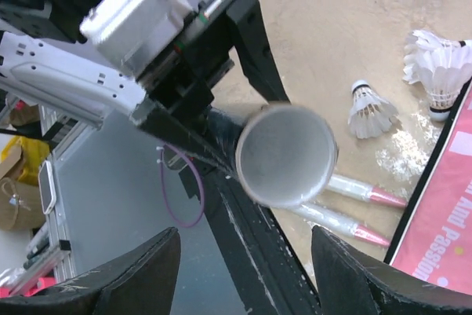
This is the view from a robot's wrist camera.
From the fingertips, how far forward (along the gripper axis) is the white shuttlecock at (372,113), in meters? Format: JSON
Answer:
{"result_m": 0.266}
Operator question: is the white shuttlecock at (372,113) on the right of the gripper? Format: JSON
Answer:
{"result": true}
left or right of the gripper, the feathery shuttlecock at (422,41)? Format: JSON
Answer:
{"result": "right"}
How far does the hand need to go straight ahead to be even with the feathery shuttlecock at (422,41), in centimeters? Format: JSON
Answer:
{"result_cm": 30.4}
